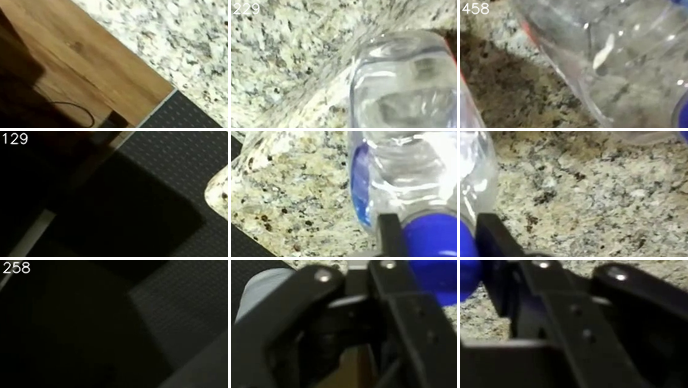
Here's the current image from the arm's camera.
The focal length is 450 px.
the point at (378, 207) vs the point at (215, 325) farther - The point at (215, 325)
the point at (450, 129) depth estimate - 191 millimetres
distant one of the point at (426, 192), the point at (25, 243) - The point at (25, 243)
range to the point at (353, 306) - 118 millimetres
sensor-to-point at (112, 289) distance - 1925 millimetres
